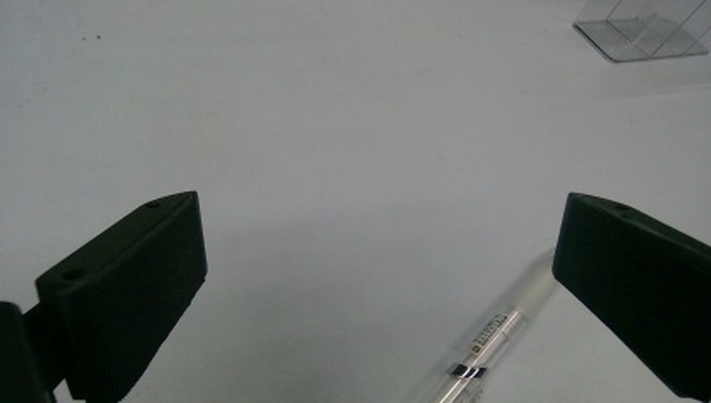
Prompt: Determine the distance from the point at (215, 272) to the pen at (493, 334). Reply in plain English.
Response: As the crow flies, the point at (215, 272) to the pen at (493, 334) is 0.123 m.

Prompt: Determine the distance from the point at (572, 61) to the point at (207, 319). Reply in plain English.
Response: As the crow flies, the point at (572, 61) to the point at (207, 319) is 0.328 m.

Prompt: Determine the distance from the point at (198, 101) to the point at (306, 168). Reply in plain English.
Response: As the crow flies, the point at (198, 101) to the point at (306, 168) is 0.077 m.

Prompt: Determine the distance from the point at (482, 212) to the point at (634, 378). Reply in plain English.
Response: As the crow flies, the point at (482, 212) to the point at (634, 378) is 0.099 m.

Prompt: Which is at less depth: the point at (198, 101) or the pen at (493, 334)? Reply in plain English.
Response: Measured from the camera, the closer of the point at (198, 101) and the pen at (493, 334) is the pen at (493, 334).

Prompt: The point at (306, 168) or the point at (215, 272), farther from camera? Reply in plain English.
Response: Of the point at (306, 168) and the point at (215, 272), the camera is farther from the point at (306, 168).

Prompt: What's the range from the camera to the point at (634, 378)? Reply in plain English.
Response: The point at (634, 378) appears at a camera distance of 0.161 m.

